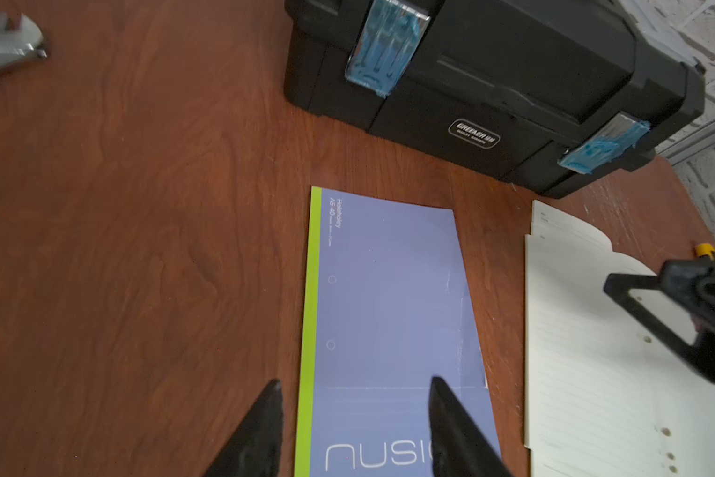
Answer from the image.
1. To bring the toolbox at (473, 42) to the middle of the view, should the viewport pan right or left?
right
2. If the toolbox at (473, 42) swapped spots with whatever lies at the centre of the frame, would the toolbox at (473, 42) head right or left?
left
